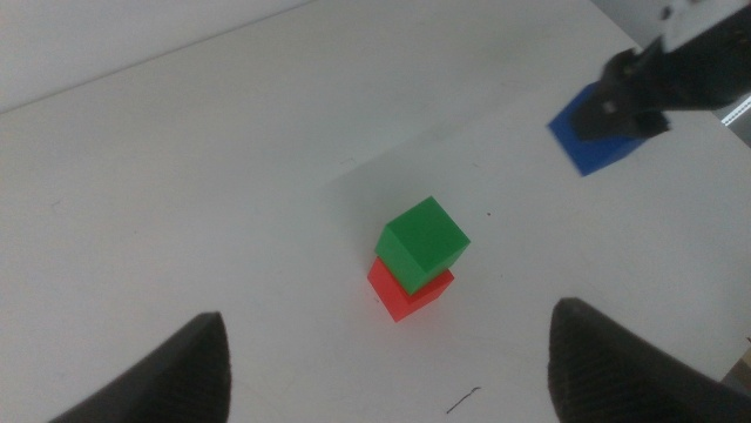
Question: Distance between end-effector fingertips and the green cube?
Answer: 27.6 centimeters.

